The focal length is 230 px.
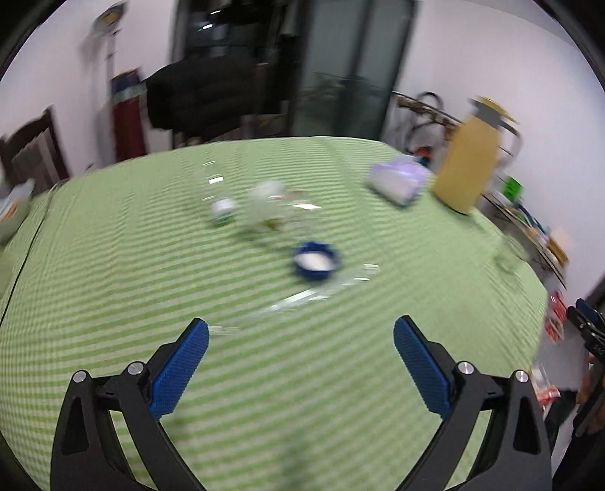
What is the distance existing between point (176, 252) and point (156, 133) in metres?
1.628

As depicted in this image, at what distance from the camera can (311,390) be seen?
18.0 centimetres

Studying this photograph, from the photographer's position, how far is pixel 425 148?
85.24 inches

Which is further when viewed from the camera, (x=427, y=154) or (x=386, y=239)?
(x=427, y=154)

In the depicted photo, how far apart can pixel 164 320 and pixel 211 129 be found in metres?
0.855

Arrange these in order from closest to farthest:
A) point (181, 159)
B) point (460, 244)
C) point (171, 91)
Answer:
point (460, 244) → point (181, 159) → point (171, 91)

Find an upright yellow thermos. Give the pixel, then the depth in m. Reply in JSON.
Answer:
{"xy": [469, 162], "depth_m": 0.392}

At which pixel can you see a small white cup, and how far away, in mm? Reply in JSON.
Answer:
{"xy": [223, 210], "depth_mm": 294}

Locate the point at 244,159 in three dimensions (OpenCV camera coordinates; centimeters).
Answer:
(-12.2, -20.6, 46.2)

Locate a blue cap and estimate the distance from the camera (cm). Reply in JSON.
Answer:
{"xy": [315, 260], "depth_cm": 27.2}

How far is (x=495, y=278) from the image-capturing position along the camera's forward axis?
1.083ft

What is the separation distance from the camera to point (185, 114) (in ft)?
2.263

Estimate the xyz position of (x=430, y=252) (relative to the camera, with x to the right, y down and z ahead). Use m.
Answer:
(0.215, -0.003, 0.342)

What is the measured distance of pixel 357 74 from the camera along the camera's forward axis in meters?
1.719

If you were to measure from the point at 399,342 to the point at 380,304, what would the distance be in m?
0.159

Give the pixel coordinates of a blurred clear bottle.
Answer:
(272, 210)

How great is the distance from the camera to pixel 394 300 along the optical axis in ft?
0.867

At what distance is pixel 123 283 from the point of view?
0.215 metres

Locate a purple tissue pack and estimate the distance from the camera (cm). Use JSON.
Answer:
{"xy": [398, 179], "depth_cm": 39.1}

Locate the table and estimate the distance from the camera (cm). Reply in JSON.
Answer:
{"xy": [113, 264], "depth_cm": 22.7}

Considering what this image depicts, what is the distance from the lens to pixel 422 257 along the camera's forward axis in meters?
0.329

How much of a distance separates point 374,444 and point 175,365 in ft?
0.604
